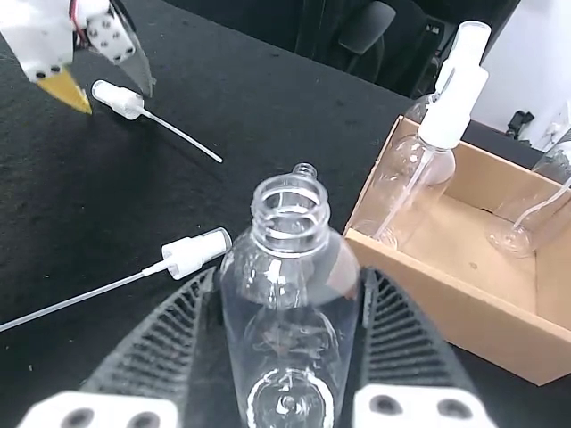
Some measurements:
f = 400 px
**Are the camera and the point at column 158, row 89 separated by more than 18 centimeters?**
yes

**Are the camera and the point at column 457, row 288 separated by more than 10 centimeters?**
yes

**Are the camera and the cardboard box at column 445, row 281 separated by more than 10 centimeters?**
yes

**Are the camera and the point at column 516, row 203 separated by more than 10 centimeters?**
yes

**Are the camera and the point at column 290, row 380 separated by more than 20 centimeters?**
no

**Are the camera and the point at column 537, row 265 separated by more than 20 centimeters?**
yes

